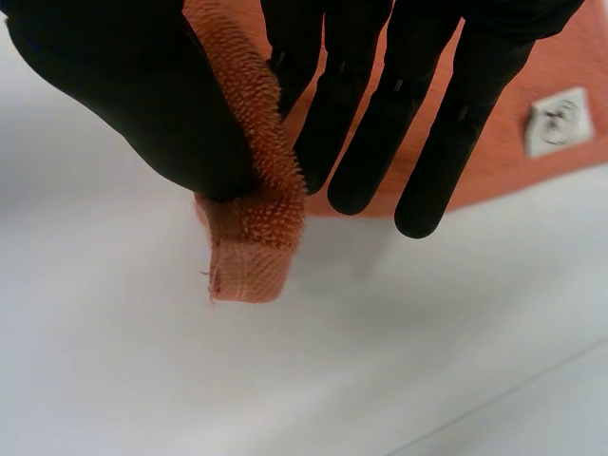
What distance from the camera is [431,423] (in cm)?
20.6

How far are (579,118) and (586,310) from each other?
12.3cm

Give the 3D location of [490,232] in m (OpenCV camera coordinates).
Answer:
(0.112, 0.004, 0.220)

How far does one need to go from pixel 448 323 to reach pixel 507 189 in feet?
0.292

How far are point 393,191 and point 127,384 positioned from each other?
6.86 inches

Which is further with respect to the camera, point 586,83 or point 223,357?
point 586,83

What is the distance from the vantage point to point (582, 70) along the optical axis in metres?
0.249

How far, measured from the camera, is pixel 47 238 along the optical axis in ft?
0.628

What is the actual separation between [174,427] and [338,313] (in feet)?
0.337

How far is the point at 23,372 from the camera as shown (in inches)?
7.27

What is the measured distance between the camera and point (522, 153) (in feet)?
0.758

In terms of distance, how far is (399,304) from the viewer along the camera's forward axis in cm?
20.8

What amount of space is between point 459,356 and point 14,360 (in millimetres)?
234

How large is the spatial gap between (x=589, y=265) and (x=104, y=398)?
0.942 feet

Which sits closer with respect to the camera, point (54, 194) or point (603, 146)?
point (54, 194)

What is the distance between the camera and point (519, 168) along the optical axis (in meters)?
0.229

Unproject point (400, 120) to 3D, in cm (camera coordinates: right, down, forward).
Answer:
(3.7, -3.9, 13.8)

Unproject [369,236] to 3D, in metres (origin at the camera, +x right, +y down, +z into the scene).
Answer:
(0.038, 0.006, 0.209)

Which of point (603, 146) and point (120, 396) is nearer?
point (120, 396)

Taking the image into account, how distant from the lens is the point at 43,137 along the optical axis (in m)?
0.195

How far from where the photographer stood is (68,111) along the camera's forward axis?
19.7cm
